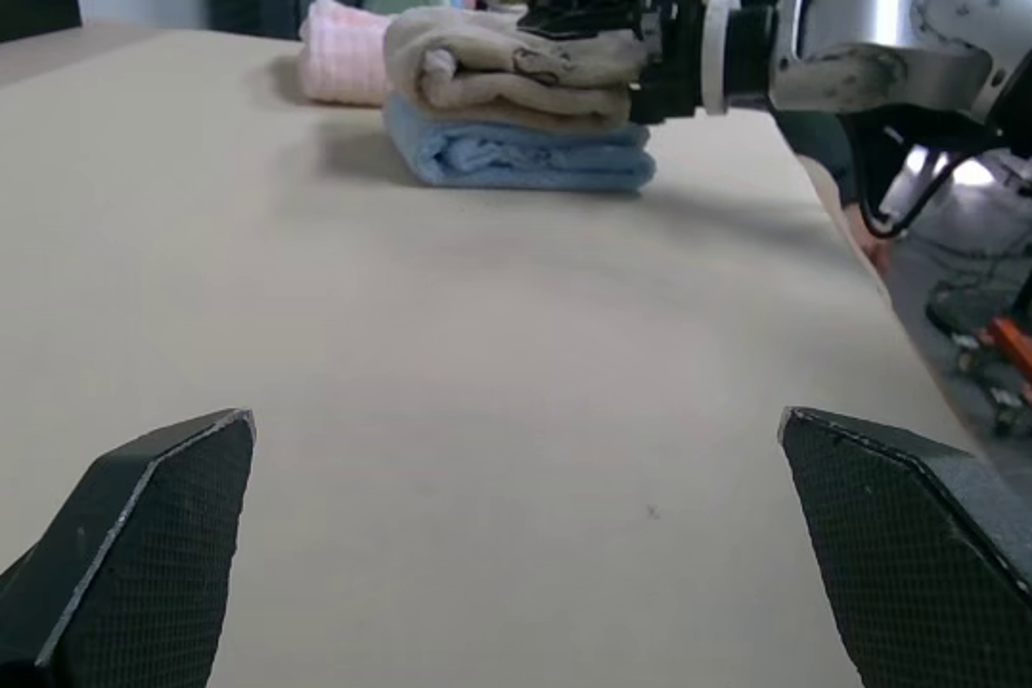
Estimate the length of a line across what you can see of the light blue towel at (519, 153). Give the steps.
Physical size ≈ 16.3 cm
Edge pixels: (391, 137), (653, 170)
Apparent size = √((653 − 391)² + (170 − 137)²) = 264 px
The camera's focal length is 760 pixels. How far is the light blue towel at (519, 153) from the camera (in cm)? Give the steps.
Distance from the camera = focal length × physical size ÷ apparent size = 760 × 16.3 ÷ 264 = 46.9 cm
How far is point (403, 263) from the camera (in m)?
0.35
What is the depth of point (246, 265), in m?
0.33
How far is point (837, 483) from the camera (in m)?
0.09
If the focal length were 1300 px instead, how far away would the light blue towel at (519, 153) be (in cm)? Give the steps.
Distance from the camera = focal length × physical size ÷ apparent size = 1300 × 16.3 ÷ 264 = 80.3 cm
